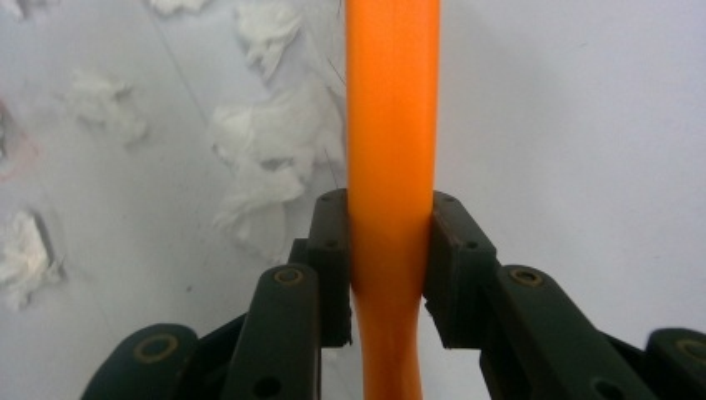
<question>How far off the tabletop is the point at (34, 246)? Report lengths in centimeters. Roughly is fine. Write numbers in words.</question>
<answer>zero centimetres</answer>
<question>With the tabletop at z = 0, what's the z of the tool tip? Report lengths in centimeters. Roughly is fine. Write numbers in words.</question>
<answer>seven centimetres</answer>
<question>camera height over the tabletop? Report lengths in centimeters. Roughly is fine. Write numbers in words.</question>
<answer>nineteen centimetres</answer>
